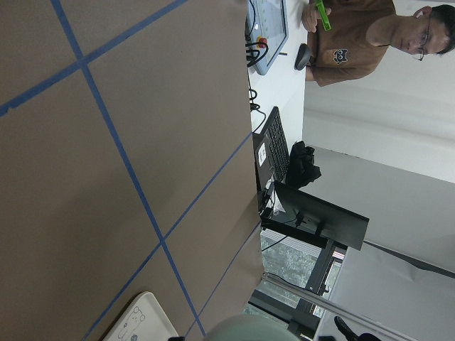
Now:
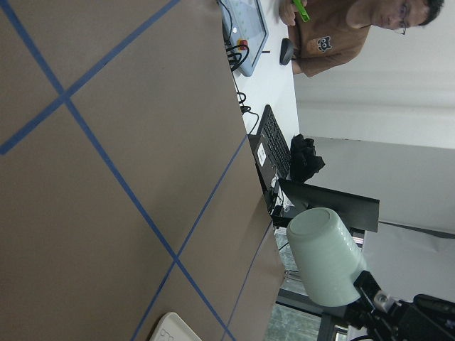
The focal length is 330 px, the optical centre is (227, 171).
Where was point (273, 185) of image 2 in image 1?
[267, 187]
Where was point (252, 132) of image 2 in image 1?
[256, 130]
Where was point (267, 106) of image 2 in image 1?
[275, 107]
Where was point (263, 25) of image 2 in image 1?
[284, 26]
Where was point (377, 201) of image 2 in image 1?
[367, 219]
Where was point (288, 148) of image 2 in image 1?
[288, 153]
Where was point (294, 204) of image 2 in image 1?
[285, 208]
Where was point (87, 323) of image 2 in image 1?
[66, 288]
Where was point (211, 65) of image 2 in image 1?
[228, 57]
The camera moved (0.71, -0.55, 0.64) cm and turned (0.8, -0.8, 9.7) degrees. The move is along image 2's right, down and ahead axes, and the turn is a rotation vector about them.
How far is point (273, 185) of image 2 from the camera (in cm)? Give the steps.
In image 1: (267, 187)
Lens distortion: small
With the camera's turn undone = (267, 187) rotated by (-0.8, 0.8, -9.7) degrees = (274, 184)
Parallax in x = 274 − 273 = 1 px, too small to triangulate
Depth by eye ≈ 130.3 cm
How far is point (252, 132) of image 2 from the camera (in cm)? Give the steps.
In image 1: (256, 130)
Lens distortion: small
With the camera's turn undone = (256, 130) rotated by (-0.8, 0.8, -9.7) degrees = (254, 130)
Parallax in x = 254 − 252 = 2 px, too small to triangulate
Depth by eye ≈ 116.9 cm
